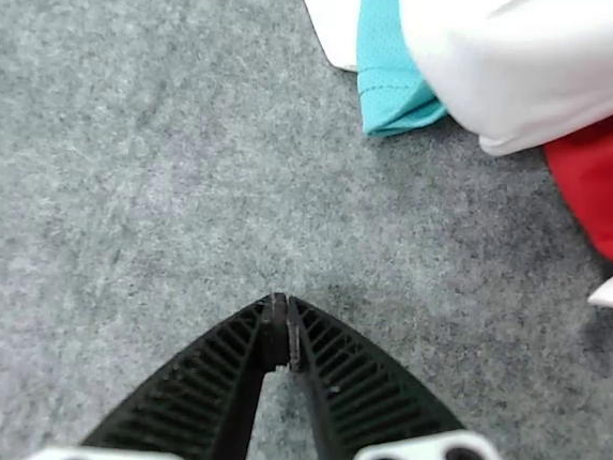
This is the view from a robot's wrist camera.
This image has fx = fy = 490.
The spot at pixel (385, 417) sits 9cm from the camera.
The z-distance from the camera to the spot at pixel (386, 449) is 7cm.
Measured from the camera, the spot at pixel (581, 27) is 9cm away.
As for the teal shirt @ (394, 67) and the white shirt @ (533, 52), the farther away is the teal shirt.
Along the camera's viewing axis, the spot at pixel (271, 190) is 15cm out.
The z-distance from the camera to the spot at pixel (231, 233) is 15cm.
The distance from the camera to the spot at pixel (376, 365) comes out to 10cm.
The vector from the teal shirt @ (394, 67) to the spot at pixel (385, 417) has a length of 9cm.
